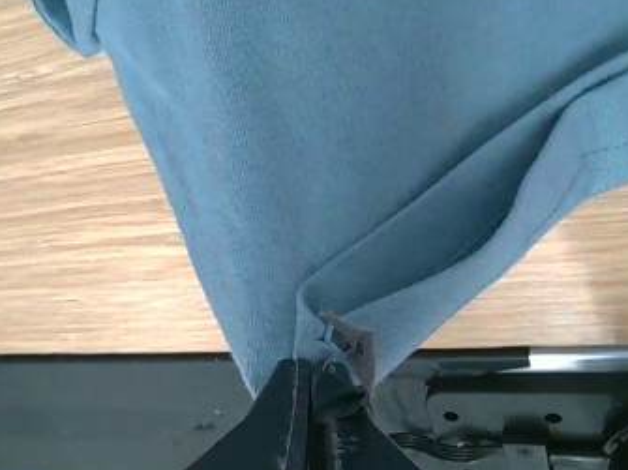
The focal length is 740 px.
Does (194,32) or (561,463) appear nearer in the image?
(194,32)

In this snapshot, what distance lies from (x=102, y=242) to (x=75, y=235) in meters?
0.012

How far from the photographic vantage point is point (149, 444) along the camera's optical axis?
0.388 metres

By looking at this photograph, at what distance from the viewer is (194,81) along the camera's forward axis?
213 millimetres

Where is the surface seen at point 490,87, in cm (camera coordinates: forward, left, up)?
(20.3, -4.8, 4.0)

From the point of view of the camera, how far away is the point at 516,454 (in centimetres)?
30.8

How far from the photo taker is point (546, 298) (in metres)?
0.254

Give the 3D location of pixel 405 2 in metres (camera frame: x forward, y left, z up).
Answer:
(0.194, -0.024, 0.060)

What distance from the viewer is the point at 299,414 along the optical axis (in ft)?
0.343

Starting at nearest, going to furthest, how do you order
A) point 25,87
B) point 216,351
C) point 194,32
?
point 194,32, point 25,87, point 216,351

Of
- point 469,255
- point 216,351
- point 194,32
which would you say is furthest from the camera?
point 216,351

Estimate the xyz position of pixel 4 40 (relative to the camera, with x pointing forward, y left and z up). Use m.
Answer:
(0.245, 0.101, 0.064)

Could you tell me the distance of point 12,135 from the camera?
0.894 feet

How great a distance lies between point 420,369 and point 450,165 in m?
0.107

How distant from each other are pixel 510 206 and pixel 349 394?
0.399 ft

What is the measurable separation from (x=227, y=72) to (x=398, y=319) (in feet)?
0.295

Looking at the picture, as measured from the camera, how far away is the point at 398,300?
228 mm

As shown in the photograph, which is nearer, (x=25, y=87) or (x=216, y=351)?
(x=25, y=87)

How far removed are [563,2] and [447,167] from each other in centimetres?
5.4

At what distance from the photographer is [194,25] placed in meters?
0.204

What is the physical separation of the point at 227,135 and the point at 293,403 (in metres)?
0.122

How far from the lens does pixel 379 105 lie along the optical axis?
8.26 inches

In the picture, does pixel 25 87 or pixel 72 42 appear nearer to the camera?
pixel 72 42
